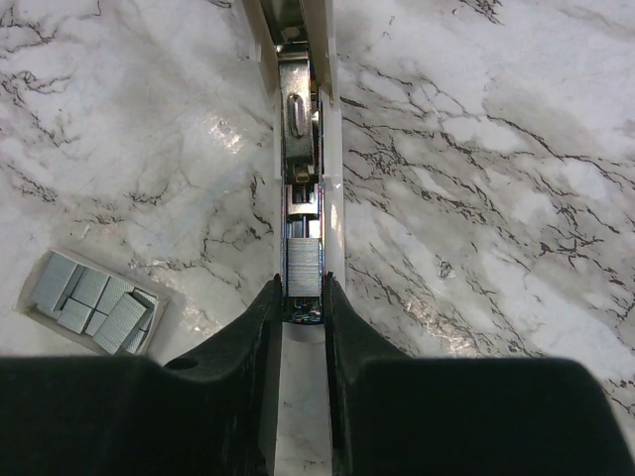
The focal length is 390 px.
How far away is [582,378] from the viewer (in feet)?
0.109

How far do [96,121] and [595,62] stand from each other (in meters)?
0.232

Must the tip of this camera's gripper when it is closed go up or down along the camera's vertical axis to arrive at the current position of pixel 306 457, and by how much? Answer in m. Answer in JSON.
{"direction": "down", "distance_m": 0.070}

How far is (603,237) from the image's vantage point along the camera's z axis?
163 millimetres

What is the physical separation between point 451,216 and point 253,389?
0.121 metres

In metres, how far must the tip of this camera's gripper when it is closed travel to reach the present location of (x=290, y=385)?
0.045

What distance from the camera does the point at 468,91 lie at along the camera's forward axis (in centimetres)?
17.5

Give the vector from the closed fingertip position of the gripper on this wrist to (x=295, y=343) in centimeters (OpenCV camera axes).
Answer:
(-0.5, 2.5, 1.7)

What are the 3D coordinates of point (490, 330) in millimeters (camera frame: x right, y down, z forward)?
(71, 38, 161)

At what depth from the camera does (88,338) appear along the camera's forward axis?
16.7 cm

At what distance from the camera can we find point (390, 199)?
0.561ft

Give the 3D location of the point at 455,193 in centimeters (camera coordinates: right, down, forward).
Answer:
(5.9, -2.0, 16.9)

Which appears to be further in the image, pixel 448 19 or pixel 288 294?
pixel 448 19

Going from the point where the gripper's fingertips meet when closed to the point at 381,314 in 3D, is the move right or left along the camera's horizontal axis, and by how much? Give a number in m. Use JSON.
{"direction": "right", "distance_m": 0.032}

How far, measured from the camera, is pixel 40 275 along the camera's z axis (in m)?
0.166

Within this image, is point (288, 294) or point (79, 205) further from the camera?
point (79, 205)

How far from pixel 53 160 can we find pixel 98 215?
0.122 feet

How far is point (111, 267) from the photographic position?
17.6 centimetres

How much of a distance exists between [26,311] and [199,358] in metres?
0.132

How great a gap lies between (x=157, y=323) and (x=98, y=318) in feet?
0.084

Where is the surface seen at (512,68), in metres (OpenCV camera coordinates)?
(0.087, -0.078, 0.175)

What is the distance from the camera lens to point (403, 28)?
181 millimetres

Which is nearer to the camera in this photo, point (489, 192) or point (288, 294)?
point (288, 294)

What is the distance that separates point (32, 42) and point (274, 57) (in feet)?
0.479

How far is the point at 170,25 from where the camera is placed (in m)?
0.189
